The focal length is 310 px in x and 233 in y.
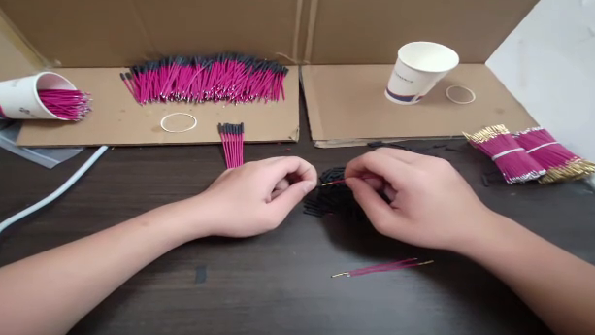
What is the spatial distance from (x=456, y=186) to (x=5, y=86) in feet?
1.645

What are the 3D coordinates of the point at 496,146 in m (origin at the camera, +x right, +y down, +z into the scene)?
(0.248, -0.035, 0.400)

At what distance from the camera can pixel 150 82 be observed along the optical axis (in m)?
0.434

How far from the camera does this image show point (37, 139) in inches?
15.03

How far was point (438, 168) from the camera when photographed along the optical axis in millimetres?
257

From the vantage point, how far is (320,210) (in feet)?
1.138

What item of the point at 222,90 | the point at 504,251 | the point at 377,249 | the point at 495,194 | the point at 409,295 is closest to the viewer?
the point at 504,251

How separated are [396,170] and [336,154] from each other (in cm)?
15.3

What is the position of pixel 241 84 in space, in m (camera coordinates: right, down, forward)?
(-0.081, -0.153, 0.438)

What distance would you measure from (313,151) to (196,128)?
16.0 cm

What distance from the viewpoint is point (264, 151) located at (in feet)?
1.323

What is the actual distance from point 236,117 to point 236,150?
0.224 ft

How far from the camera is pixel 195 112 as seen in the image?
422 mm

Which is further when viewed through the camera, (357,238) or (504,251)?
(357,238)

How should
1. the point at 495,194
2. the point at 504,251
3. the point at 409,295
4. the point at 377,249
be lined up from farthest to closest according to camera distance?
the point at 495,194
the point at 377,249
the point at 409,295
the point at 504,251

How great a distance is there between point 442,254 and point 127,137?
411mm

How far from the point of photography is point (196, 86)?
43.2 cm

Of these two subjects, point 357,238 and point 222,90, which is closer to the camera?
point 357,238

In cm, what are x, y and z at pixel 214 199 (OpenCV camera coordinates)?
(-7.5, 3.8, 27.2)

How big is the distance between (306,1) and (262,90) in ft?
0.503

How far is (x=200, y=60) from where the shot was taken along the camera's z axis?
45.3 cm

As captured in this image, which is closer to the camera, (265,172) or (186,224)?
(186,224)

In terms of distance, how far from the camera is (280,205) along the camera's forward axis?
0.956 ft
